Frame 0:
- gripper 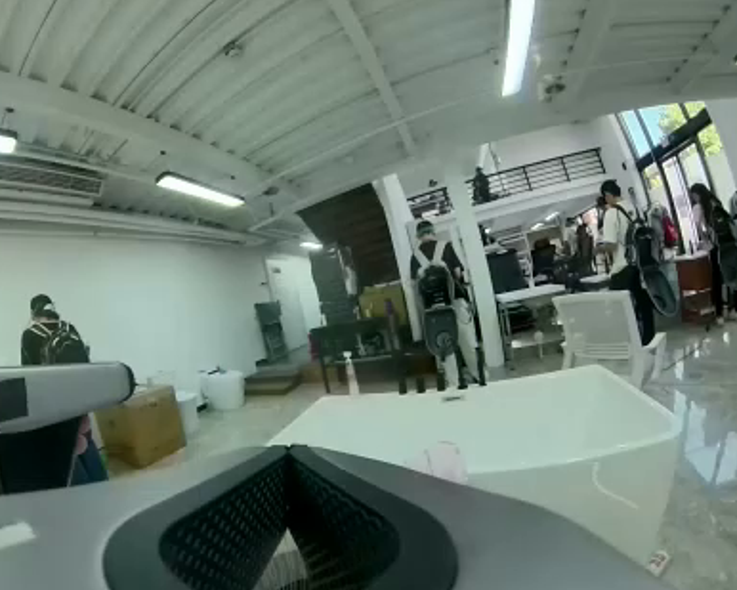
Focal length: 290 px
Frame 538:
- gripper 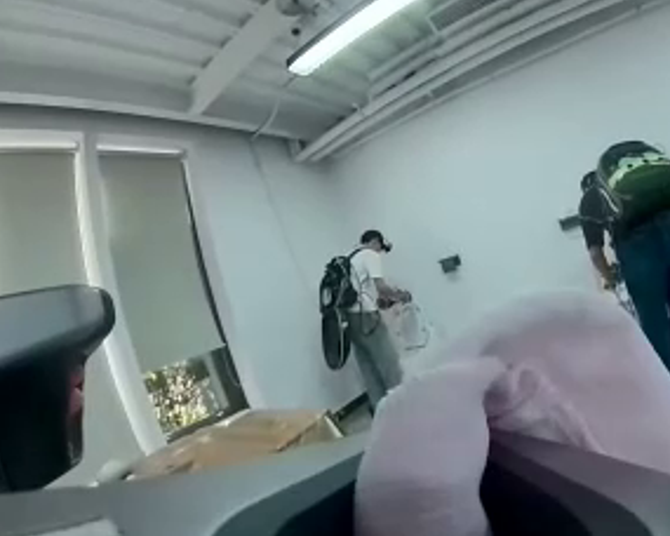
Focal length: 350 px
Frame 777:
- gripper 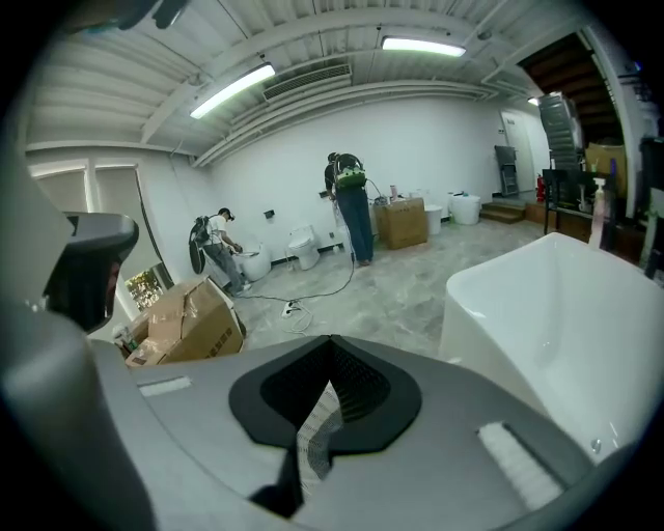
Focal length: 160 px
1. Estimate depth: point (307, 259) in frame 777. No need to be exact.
8 feet
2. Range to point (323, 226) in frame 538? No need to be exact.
12 feet
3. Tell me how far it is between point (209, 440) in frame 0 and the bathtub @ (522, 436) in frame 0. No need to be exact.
9 feet
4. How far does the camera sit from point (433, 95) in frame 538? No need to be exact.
9 feet
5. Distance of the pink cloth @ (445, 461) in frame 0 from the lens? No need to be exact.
3 feet
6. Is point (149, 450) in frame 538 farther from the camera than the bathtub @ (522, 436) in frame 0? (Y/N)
Y
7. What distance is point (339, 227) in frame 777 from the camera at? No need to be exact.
8 feet
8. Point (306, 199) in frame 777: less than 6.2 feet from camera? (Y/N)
N
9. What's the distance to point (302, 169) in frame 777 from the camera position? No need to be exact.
8 feet
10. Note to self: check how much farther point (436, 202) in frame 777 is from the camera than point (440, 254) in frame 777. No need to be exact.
3 feet
